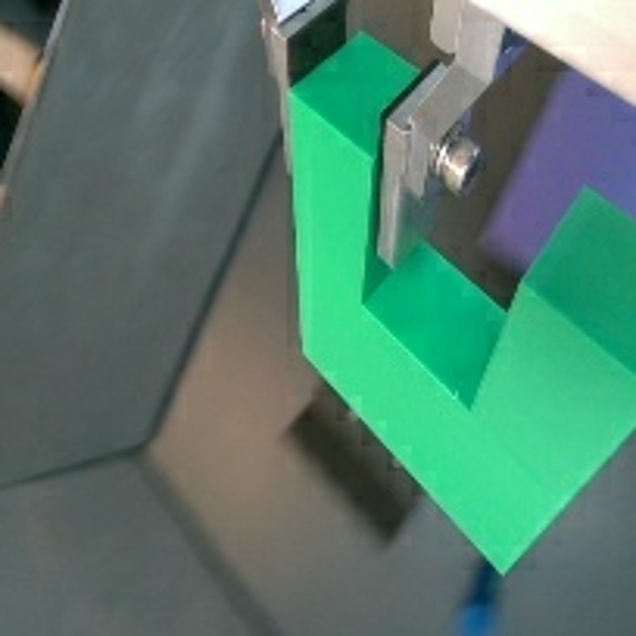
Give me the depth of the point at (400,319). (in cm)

14.8

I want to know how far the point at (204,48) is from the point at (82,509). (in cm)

38.5

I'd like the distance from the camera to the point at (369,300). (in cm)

15.1

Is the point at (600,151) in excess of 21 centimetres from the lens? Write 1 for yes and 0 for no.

1

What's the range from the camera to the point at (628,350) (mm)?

93

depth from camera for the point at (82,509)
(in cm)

53.3

